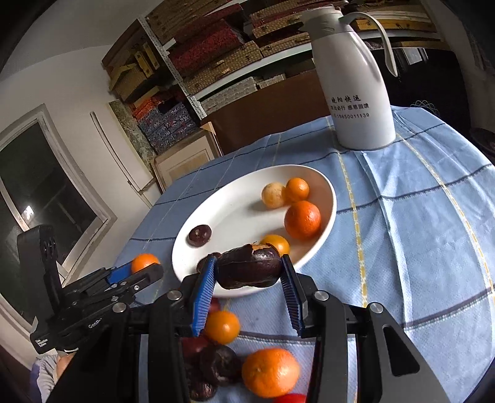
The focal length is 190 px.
Which is further off, the white plate or the big orange near 270,371?
the white plate
Okay, and how long is the dark brown fruit near 251,265? A rough figure will do.
around 39 mm
